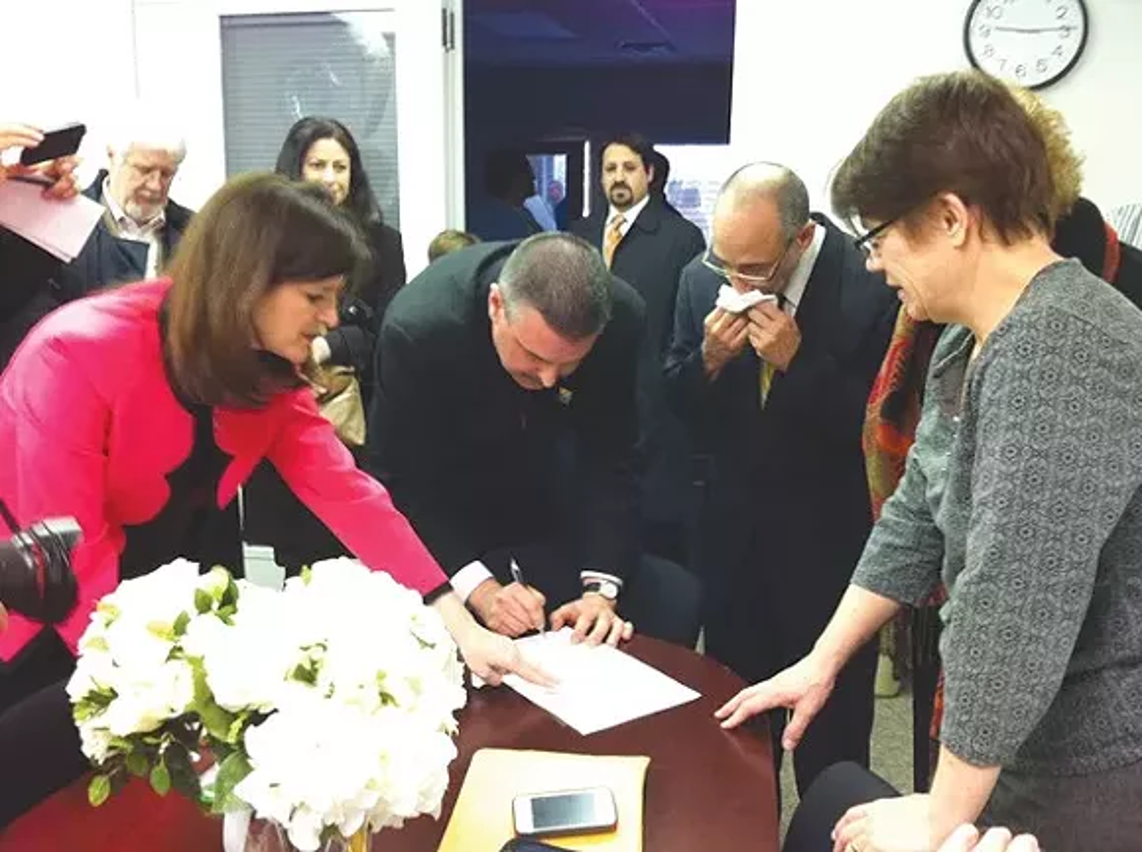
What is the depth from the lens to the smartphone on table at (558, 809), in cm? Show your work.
Opposite edges: (513, 817), (616, 807)
Actual span across the line of sight ≈ 10.9 cm
Apparent span = √((616 - 513)² + (817 - 807)²) = 103 px
Focal length ≈ 1080 px
Depth = focal length · actual span / apparent span = 1080 · 10.9 / 103 = 114.3 cm
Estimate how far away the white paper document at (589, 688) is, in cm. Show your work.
Opposite edges: (504, 679), (699, 697)
Actual span across the line of sight ≈ 26.7 cm
Apparent span = √((699 - 504)² + (697 - 679)²) = 196 px
Depth = focal length · actual span / apparent span = 1080 · 26.7 / 196 = 147.1 cm
